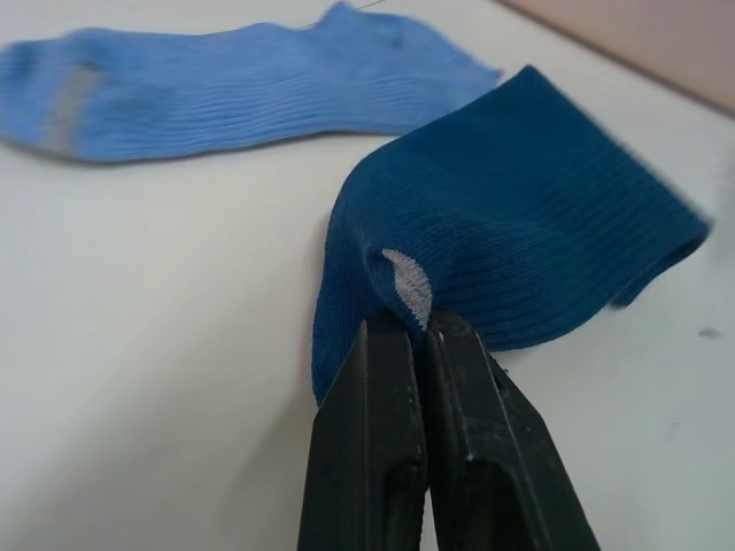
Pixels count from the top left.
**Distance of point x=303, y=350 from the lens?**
12cm

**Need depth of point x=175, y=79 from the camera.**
16cm

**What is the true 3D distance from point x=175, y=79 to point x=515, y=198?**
12cm

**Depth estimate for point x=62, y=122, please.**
14cm

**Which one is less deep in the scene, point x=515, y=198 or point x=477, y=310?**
point x=477, y=310

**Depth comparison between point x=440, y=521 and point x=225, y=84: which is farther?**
point x=225, y=84

